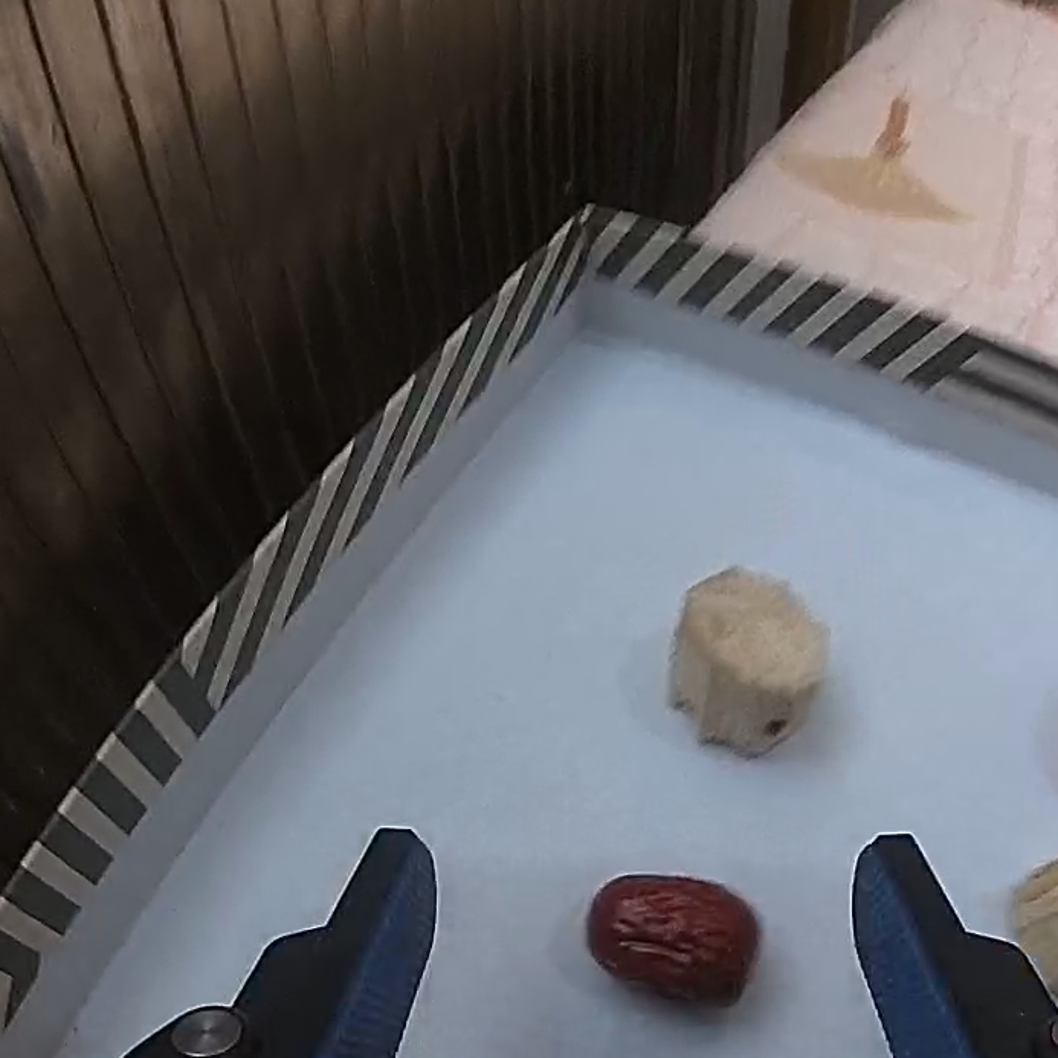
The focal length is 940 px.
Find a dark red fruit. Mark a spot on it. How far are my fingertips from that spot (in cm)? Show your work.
Where the fingertips would meet: pixel (636, 878), depth ≈ 13.1 cm
Dark red fruit: pixel (664, 933), depth ≈ 13.9 cm
Forward = object depth - fingertip depth = 13.9 - 13.1 = 0.8 cm
Right of the fingertips ≈ 0.4 cm
Down from the fingertips ≈ 1.1 cm
Distance = √(forward² + right² + down²) = √(0.8² + 0.4² + 1.1²) = 1.4 cm
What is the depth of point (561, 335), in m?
0.23
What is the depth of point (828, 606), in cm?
19.5
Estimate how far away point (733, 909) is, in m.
0.14
